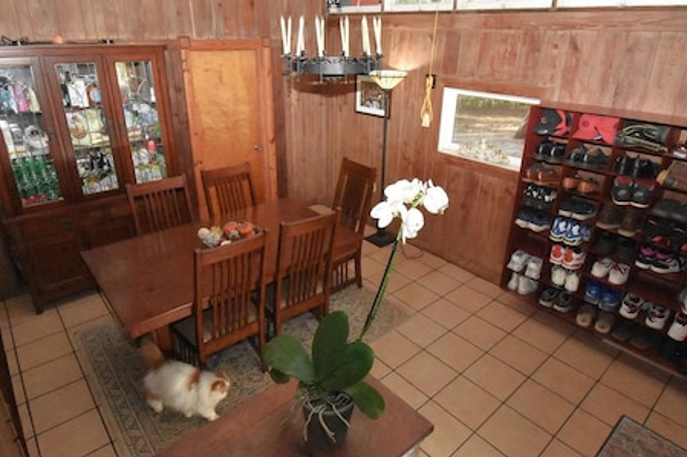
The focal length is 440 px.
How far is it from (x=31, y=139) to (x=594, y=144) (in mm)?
3862

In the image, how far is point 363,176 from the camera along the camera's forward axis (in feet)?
11.1

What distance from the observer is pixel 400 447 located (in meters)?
1.36

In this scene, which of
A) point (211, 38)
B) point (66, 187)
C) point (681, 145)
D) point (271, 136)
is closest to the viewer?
point (681, 145)

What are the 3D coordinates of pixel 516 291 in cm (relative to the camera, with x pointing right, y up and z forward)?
(135, -48, 342)

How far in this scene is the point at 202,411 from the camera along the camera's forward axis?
2387 millimetres

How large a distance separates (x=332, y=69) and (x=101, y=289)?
67.6 inches

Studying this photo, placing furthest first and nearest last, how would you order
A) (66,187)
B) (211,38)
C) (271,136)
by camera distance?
1. (271,136)
2. (211,38)
3. (66,187)

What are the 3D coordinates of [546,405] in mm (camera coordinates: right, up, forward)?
(1215, -1047, 2673)

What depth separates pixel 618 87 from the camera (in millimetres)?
2696

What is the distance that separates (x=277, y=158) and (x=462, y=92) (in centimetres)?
211

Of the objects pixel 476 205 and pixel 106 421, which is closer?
pixel 106 421

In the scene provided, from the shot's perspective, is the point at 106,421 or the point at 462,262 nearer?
the point at 106,421

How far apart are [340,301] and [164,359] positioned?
1.42m

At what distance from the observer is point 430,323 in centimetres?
333

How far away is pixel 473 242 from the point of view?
12.6 ft

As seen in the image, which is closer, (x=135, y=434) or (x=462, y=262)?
(x=135, y=434)

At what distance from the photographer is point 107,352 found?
3.00m

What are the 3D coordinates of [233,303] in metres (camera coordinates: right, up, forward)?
(-0.61, -0.41, 2.47)

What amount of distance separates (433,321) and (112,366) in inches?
87.4

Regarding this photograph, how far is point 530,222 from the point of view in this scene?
10.4 ft

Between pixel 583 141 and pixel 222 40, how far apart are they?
313 cm

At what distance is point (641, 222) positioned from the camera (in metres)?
2.72
